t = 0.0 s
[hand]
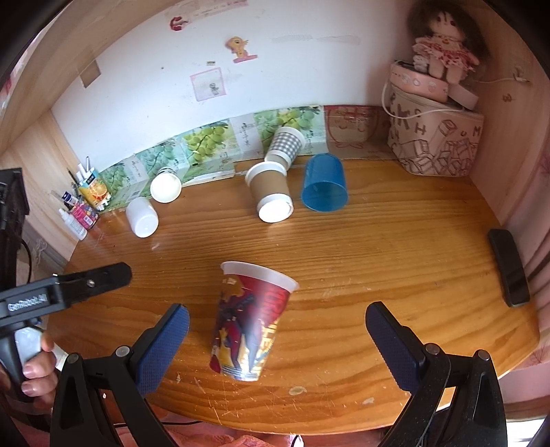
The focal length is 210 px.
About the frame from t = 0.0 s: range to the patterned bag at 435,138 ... 0.281 m.
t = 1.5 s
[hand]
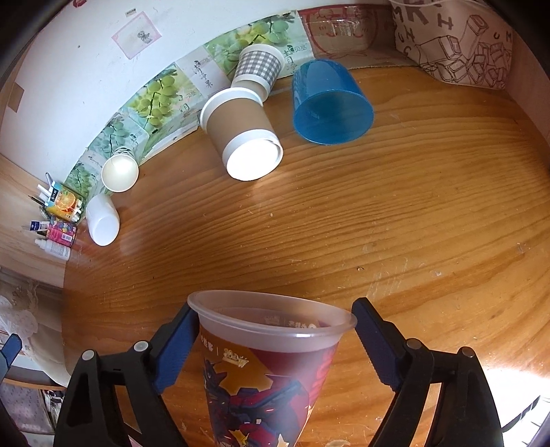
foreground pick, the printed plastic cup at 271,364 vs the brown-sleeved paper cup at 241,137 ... The printed plastic cup.
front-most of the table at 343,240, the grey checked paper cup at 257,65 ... The table.
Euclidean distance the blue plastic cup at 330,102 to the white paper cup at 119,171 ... 0.341 m.
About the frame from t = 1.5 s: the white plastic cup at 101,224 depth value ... 0.242 m.
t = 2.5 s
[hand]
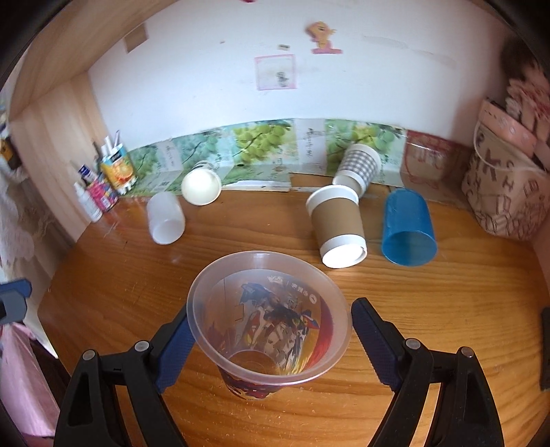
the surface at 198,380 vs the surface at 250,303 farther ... The surface at 198,380.
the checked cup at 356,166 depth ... 0.302 m.
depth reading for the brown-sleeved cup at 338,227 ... 0.227 m.
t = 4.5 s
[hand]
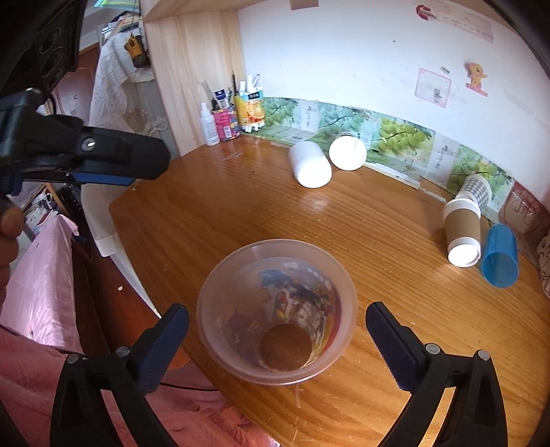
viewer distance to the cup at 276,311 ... 0.195 m.
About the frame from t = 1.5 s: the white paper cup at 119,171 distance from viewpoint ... 0.274 m.
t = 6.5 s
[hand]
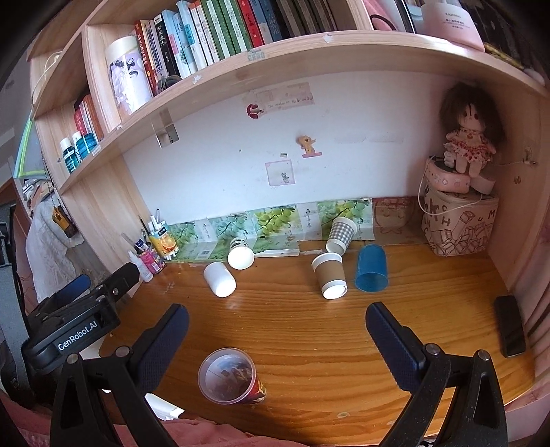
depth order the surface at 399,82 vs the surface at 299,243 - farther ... The surface at 299,243.
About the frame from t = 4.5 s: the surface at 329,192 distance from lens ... 0.352 m.
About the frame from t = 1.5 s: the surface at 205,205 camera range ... 0.217 m.
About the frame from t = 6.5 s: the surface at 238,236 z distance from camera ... 0.720 m.
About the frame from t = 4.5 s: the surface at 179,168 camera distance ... 0.485 m.
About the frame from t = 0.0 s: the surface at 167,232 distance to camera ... 0.384 m.
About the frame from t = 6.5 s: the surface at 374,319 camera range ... 0.098 m.
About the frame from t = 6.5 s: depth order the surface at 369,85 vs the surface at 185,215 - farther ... The surface at 185,215.
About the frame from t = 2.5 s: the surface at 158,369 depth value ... 0.061 m.
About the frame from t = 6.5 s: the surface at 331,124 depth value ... 0.438 m.
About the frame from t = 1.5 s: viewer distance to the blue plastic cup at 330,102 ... 0.191 m.
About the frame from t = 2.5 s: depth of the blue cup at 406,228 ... 0.206 m.
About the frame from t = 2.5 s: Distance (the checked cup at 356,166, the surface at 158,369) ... 0.339 m.
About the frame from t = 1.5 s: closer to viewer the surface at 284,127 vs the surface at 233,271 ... The surface at 233,271.
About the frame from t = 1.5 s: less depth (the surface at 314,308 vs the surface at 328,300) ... The surface at 314,308.
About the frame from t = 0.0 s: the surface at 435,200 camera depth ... 0.314 m.
